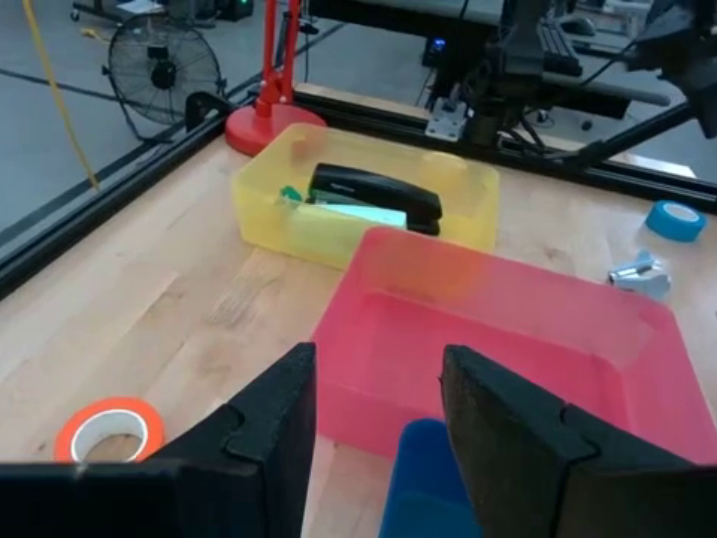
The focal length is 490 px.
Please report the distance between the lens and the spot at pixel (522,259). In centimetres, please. 54.7 cm
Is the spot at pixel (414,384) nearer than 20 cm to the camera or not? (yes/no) no
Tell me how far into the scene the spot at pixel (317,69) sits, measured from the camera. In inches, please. 136.5 in
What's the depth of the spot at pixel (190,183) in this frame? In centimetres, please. 56.9 cm
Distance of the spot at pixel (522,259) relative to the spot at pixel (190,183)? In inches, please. 15.5 in
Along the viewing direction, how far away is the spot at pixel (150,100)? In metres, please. 2.478 m
